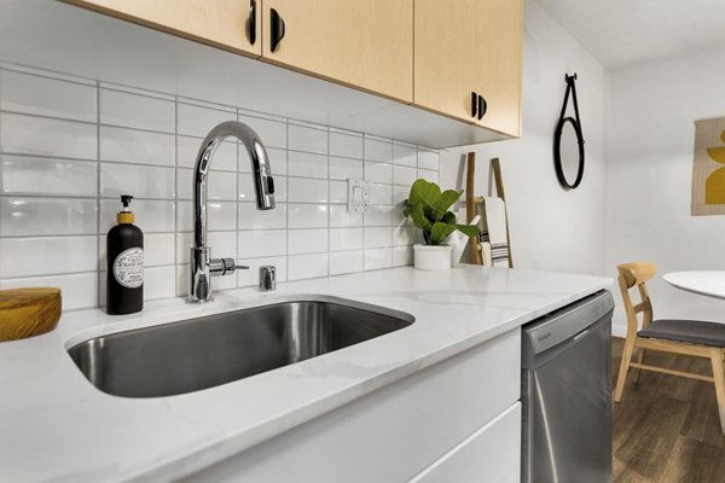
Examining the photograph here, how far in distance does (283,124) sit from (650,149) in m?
3.69

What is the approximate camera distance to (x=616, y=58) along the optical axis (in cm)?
352

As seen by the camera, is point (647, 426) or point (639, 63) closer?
point (647, 426)

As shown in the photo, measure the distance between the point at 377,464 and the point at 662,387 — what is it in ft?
9.39

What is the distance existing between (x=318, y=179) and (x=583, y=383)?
103 cm

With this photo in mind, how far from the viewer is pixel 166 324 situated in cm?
88

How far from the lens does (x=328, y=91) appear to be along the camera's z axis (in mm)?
997

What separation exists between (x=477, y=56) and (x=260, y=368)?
3.86ft

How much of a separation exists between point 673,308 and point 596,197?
3.79 ft

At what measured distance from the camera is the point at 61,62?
2.64ft

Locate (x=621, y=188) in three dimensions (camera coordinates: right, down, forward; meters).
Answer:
(2.40, -0.49, 3.79)

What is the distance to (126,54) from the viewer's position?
0.76m

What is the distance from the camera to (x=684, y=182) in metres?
3.45

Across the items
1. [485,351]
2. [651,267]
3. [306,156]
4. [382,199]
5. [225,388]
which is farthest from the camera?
[651,267]

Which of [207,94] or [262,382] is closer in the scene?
[262,382]

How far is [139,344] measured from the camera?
84cm

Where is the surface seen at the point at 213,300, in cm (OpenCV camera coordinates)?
(-37, 15, 102)

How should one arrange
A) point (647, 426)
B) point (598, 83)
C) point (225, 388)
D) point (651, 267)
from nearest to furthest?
point (225, 388), point (647, 426), point (651, 267), point (598, 83)

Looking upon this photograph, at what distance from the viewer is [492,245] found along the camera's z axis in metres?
2.03

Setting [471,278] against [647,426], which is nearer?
[471,278]

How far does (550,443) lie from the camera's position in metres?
1.05

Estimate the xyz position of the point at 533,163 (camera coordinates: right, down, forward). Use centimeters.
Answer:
(111, -51, 267)

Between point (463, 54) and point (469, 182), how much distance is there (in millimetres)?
742
